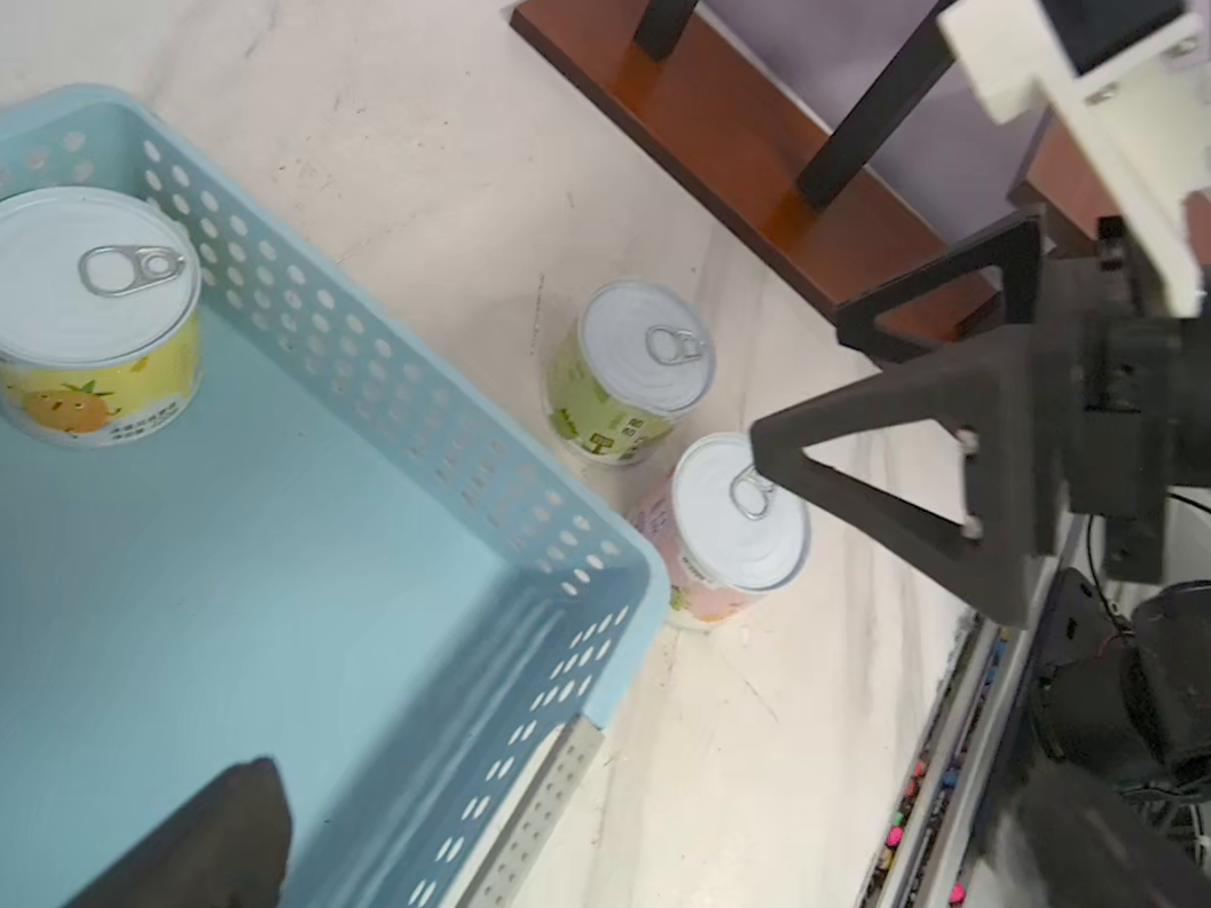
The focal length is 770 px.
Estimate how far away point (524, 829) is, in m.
0.24
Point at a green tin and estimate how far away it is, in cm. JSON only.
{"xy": [635, 374], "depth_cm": 37.6}
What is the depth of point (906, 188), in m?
0.66
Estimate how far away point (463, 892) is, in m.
0.24
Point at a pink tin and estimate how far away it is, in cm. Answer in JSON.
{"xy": [737, 530], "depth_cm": 36.0}
